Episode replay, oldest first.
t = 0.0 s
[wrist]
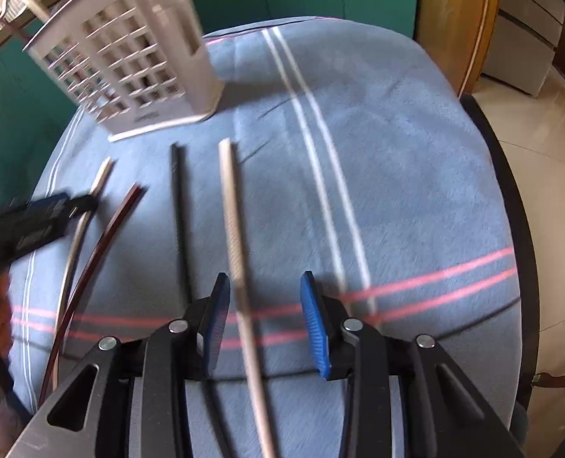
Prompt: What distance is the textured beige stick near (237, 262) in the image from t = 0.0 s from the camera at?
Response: 6.1 in or so.

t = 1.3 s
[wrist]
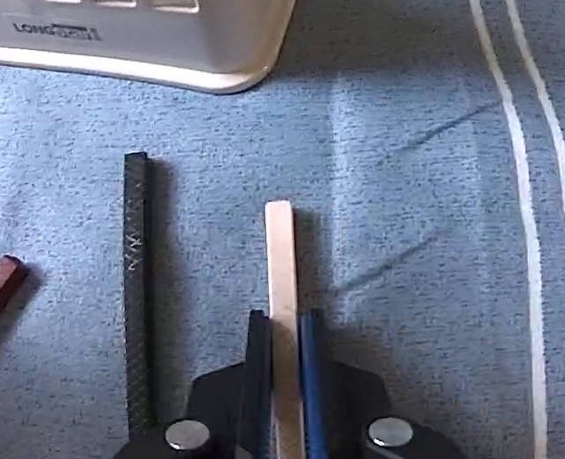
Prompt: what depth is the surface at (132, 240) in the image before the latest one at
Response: Looks like 6.8 in.

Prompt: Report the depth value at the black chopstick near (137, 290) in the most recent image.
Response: Roughly 5.6 in from the viewpoint.

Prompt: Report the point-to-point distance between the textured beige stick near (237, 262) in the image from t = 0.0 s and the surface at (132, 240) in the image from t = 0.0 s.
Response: About 3.8 in.

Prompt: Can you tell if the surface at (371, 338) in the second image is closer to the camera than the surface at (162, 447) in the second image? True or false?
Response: False.

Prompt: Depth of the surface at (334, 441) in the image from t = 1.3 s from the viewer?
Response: About 3.3 in.

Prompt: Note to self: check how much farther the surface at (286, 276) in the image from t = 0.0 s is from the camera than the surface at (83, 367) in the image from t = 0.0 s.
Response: by 3.9 in

